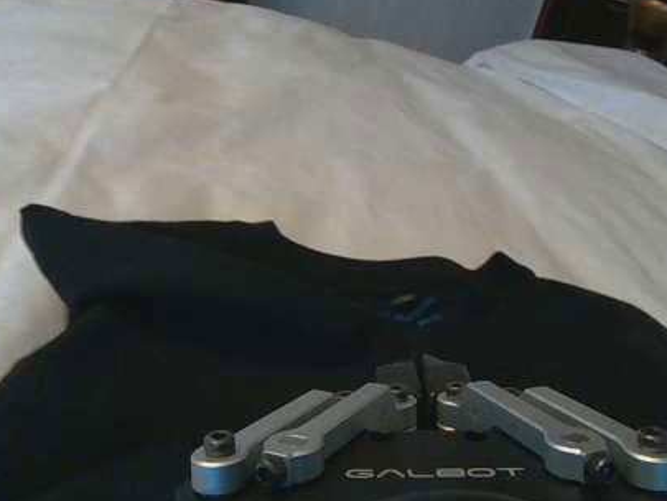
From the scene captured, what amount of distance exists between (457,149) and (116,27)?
450mm

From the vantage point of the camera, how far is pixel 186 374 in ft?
0.94

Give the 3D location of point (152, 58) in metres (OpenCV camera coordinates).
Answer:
(-0.199, -0.212, 0.727)

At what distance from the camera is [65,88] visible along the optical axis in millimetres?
580

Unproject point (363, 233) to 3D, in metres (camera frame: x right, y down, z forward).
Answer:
(0.022, -0.013, 0.470)

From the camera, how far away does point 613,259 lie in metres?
0.54

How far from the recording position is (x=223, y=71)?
0.76m

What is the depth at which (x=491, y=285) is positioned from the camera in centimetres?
42.6

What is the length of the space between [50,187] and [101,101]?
0.18 m

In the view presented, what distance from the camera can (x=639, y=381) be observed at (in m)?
0.37

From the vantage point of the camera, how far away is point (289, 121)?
26.00 inches

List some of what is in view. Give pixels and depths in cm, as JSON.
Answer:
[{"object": "black fabric", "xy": [99, 368], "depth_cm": 26.8}]

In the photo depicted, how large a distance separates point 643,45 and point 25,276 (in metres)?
2.39

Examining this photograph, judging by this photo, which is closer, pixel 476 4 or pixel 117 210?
pixel 117 210

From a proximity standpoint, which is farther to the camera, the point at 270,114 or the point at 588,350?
the point at 270,114

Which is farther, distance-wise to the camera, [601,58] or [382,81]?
[601,58]

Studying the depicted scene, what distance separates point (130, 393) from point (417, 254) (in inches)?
9.76

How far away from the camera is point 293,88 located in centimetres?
77.3
